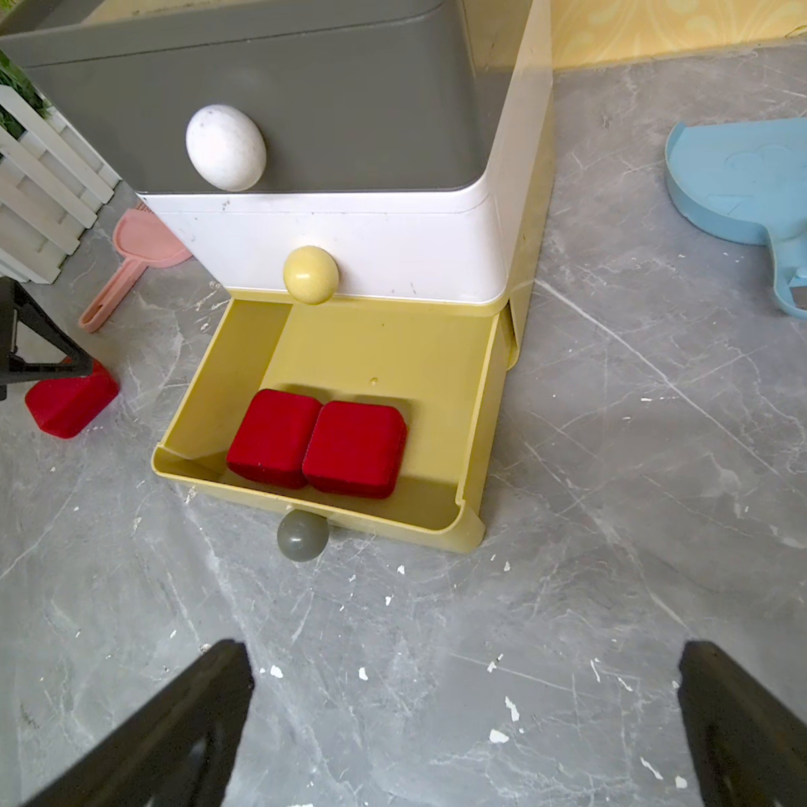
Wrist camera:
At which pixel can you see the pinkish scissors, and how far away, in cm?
no pinkish scissors in view
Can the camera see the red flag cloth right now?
no
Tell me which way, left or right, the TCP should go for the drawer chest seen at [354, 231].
left
